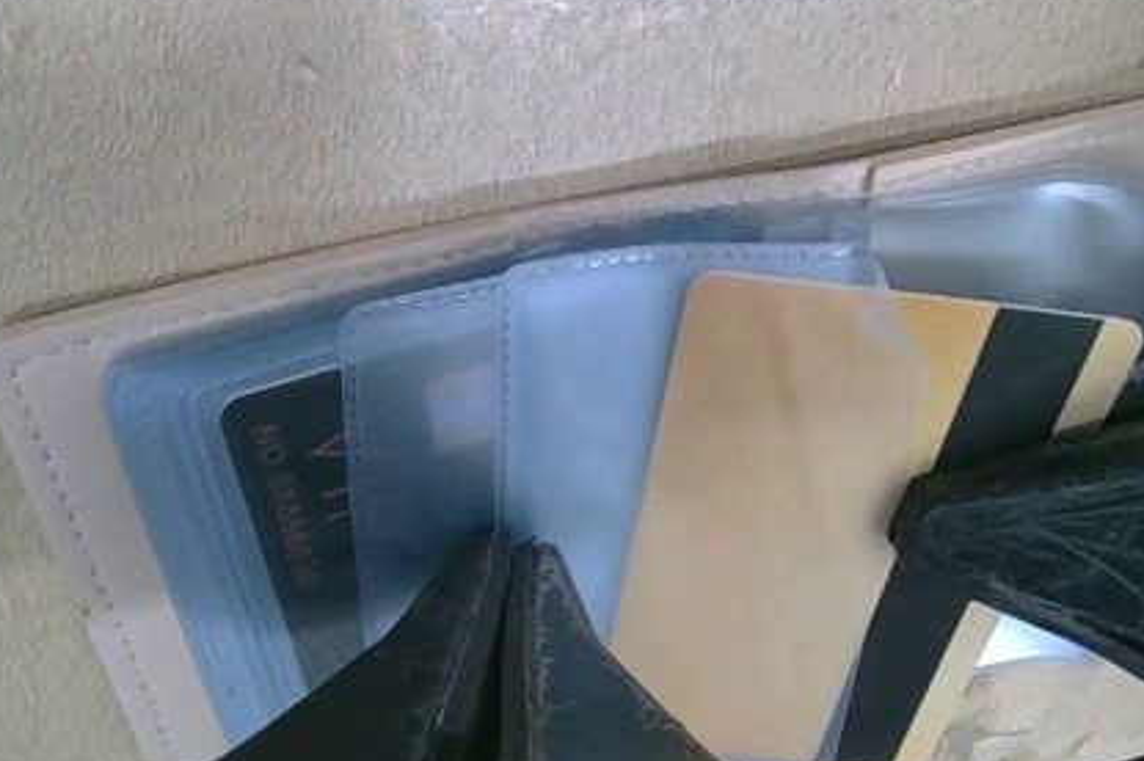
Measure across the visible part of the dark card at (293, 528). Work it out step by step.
True span: about 1.2 cm
Edge pixels: (255, 531), (351, 524)
Span in the image = sqrt((351 - 255)^2 + (531 - 524)^2) = 96 px
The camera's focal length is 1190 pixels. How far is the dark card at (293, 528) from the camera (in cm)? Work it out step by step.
Distance from the camera = focal length * true span / span in the image = 1190 * 1.2 / 96 = 14.9 cm
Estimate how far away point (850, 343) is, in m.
0.142
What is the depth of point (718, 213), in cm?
14.0
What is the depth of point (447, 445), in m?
0.143
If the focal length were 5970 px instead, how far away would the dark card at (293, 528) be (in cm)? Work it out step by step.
Distance from the camera = focal length * true span / span in the image = 5970 * 1.2 / 96 = 74.6 cm
